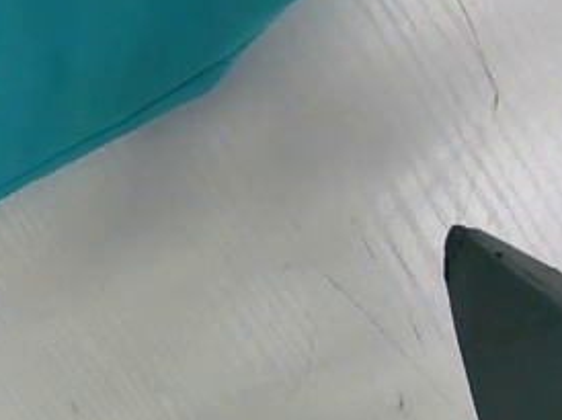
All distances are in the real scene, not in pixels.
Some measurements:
For the log: distance between the point at 62,312 and the point at 378,35?
Answer:
roughly 0.126 m
From the camera, how far is the point at 144,29?
Answer:
roughly 0.220 m
So how far is the point at 70,384 from the point at 144,29?
Answer:
roughly 0.114 m
How far is it from the point at 327,21 over to the point at 228,130?
Answer:
roughly 0.041 m
The point at 62,312: less than 0.2 m from camera?
Answer:
nope
Distance of the point at 378,35 from the lens?
Answer:
roughly 0.220 m
